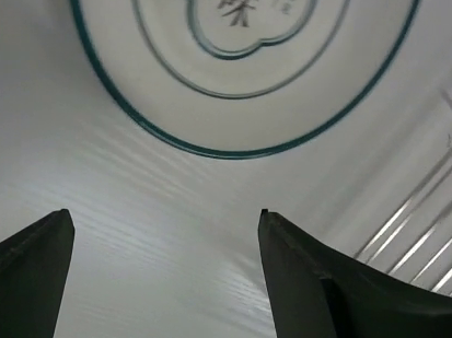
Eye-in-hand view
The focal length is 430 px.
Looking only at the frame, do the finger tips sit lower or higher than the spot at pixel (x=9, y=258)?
higher
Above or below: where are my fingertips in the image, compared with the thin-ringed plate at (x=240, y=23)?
below
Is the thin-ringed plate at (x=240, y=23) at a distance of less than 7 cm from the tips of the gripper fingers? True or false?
false
